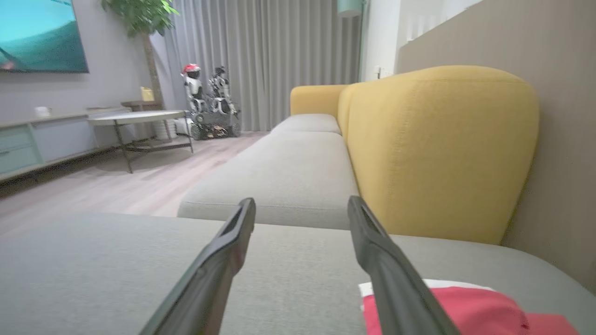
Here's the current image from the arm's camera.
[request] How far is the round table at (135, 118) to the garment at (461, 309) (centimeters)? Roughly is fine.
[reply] About 233 cm.
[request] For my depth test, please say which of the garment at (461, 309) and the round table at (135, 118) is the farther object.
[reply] I'd go with the round table.
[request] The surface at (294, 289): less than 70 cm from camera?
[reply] Yes
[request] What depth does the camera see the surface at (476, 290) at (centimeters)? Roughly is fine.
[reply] The surface at (476, 290) sits about 20 cm away.
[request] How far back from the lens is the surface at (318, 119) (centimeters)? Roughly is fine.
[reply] The depth is 217 cm.
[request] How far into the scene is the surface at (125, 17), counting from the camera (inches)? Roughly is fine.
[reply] It's 105 in away.
